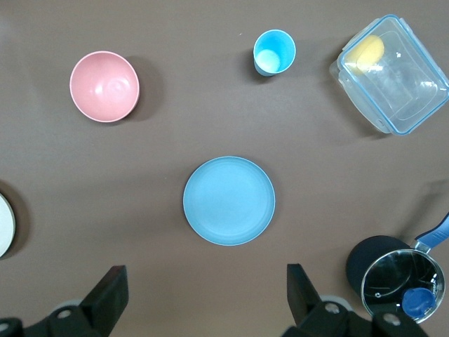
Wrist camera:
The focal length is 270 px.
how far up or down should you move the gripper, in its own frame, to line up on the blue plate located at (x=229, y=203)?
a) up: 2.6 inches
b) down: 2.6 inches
b

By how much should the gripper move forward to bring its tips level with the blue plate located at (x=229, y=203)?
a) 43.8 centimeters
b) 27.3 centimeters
a

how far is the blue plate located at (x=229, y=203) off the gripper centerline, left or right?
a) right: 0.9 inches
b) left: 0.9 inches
a

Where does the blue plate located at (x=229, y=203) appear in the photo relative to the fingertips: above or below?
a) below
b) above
b

